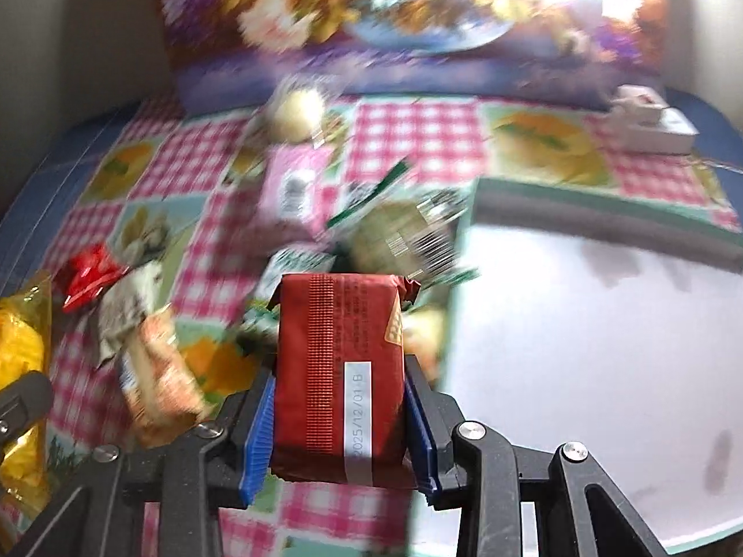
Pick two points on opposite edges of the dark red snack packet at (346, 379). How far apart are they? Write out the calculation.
Real size ≈ 3.7 cm
Edge pixels: (277, 378), (403, 381)
Size in the image = √((403 − 277)² + (381 − 378)²) = 126 px
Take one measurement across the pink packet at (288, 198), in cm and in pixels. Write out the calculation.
Real size ≈ 4.4 cm
Edge pixels: (260, 196), (322, 201)
Size in the image = √((322 − 260)² + (201 − 196)²) = 62 px
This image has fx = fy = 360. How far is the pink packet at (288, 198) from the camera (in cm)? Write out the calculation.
Depth = focal length × real size / size in the image = 360 × 4.4 / 62 = 25.5 cm
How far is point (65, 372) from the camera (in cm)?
23.9
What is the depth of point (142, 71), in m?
0.468
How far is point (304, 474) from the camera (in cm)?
9.4
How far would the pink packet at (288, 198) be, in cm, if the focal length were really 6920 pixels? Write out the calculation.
Depth = focal length × real size / size in the image = 6920 × 4.4 / 62 = 491.1 cm
